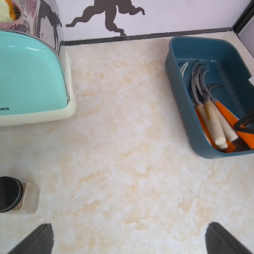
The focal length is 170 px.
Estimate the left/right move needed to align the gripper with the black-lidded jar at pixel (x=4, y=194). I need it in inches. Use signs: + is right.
-6.4

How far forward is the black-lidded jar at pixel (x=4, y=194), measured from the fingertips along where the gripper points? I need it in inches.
4.2

